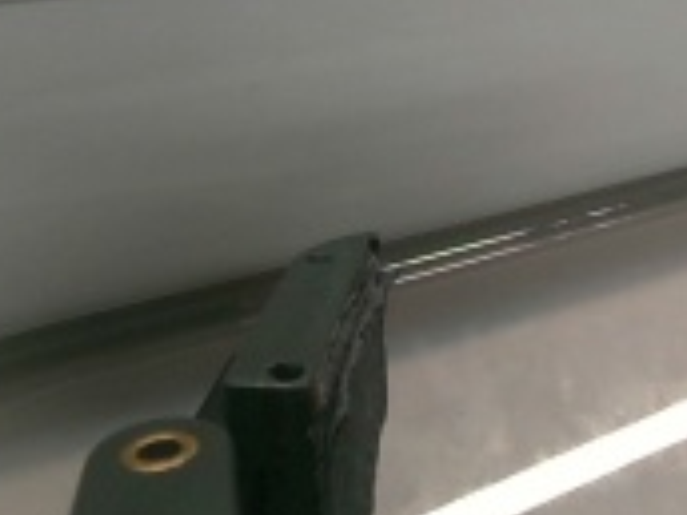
the box wall seen at column 221, row 153 depth from viewpoint (cm) = 13.4
more distant: pixel column 533, row 381 or pixel column 281, row 425 = pixel column 533, row 381
more distant: pixel column 93, row 369 or pixel column 281, row 105 = pixel column 93, row 369
